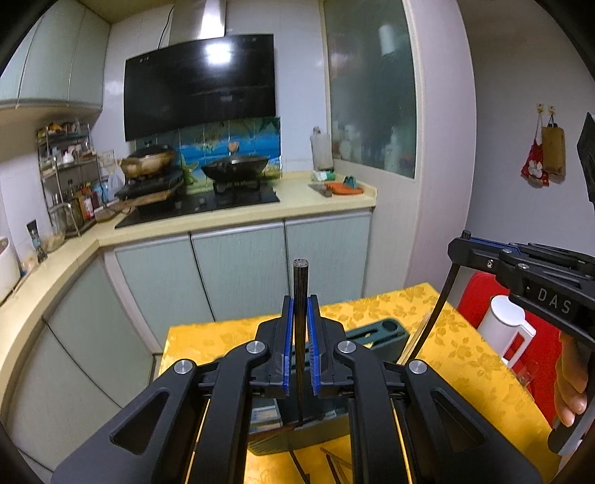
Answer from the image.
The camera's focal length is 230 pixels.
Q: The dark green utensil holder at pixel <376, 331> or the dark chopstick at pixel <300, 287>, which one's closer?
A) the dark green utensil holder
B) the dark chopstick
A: B
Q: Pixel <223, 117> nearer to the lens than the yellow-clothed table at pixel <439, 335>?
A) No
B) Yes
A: A
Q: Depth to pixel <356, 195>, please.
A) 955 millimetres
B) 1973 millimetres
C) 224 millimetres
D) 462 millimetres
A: A
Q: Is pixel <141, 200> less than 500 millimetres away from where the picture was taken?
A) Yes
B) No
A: B
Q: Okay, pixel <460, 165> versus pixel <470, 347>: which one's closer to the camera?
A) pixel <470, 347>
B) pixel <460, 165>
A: A
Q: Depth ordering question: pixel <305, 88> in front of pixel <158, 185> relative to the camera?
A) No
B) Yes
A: A
